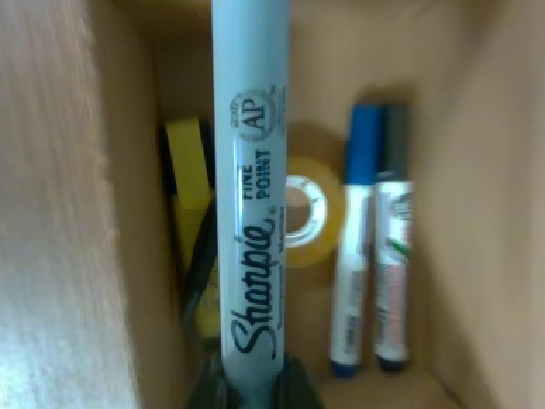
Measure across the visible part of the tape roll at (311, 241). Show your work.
True size: about 5.0 cm
Edge pixels: (315, 161), (315, 263)
Apparent size = 263 - 161 = 102 px
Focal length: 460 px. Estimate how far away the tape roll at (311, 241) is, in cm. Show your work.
Distance = focal length * true size / apparent size = 460 * 5.0 / 102 = 22.5 cm
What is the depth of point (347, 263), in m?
0.231
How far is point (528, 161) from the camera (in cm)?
14.8
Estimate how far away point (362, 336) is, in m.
0.250
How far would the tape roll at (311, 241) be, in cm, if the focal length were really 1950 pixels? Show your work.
Distance = focal length * true size / apparent size = 1950 * 5.0 / 102 = 95.6 cm
